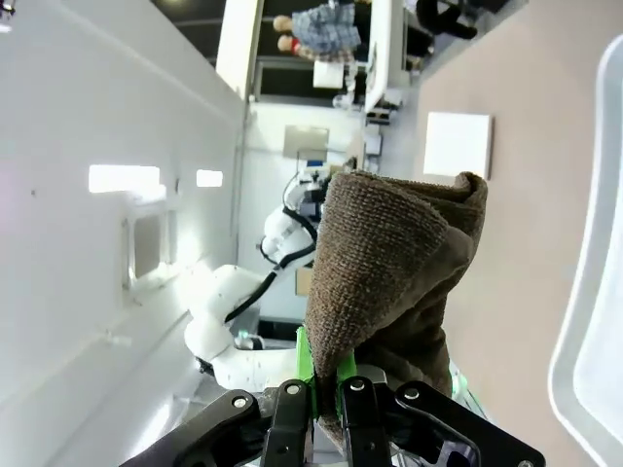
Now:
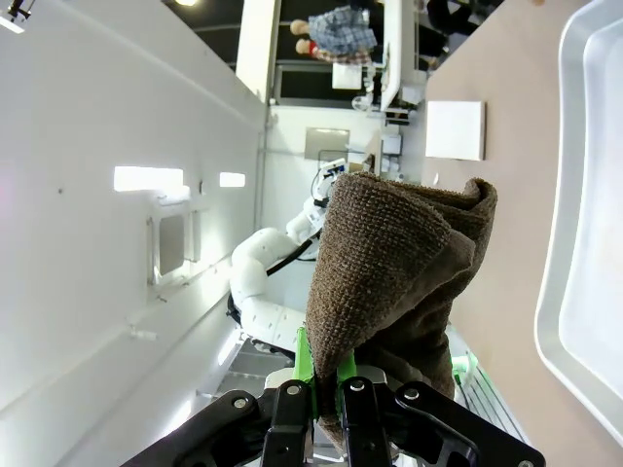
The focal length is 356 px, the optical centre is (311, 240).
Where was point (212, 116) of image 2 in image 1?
[190, 113]
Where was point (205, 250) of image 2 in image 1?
[181, 251]
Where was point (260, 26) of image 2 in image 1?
[241, 22]
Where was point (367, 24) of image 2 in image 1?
[352, 22]
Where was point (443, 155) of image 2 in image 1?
[444, 172]
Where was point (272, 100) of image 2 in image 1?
[251, 97]
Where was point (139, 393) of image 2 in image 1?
[116, 399]
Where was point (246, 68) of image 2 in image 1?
[226, 64]
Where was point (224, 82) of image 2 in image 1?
[204, 78]
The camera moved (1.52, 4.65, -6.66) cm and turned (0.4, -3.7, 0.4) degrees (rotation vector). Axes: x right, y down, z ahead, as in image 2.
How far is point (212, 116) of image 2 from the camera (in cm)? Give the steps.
Match in image 1: (190, 113)
Lens distortion: too large to triangulate
Depth by eye ~ 399.5 cm
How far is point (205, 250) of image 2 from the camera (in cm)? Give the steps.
Match in image 1: (181, 251)
Lens distortion: too large to triangulate
Depth by eye ~ 408.5 cm
